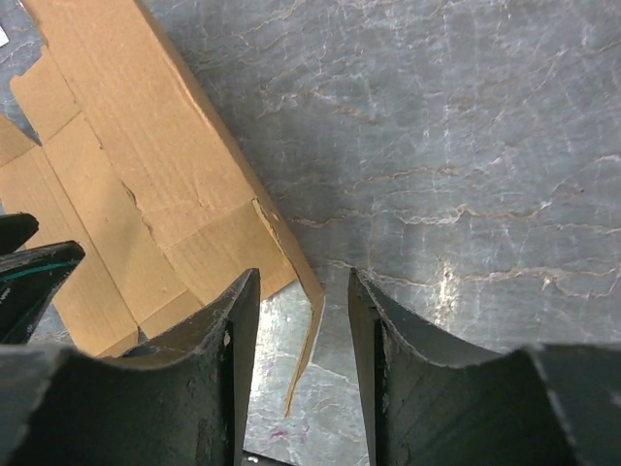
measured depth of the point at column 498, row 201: 230 mm.
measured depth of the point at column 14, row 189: 319 mm.
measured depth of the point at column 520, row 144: 227 mm.
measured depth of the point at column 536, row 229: 225 mm.
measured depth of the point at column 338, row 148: 254 mm.
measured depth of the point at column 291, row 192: 261 mm.
